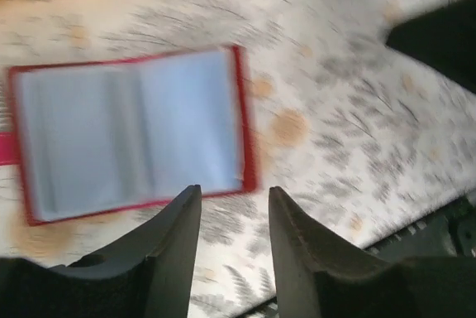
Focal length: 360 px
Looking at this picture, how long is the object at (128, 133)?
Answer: That's around 0.155 meters.
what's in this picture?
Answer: a blurry view past two dark gripper fingers of an open, red-edged case or folder with a pale inside, lying on a white surface with a floral pattern.
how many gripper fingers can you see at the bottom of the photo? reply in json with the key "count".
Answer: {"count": 2}
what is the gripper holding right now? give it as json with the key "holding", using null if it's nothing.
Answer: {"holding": null}
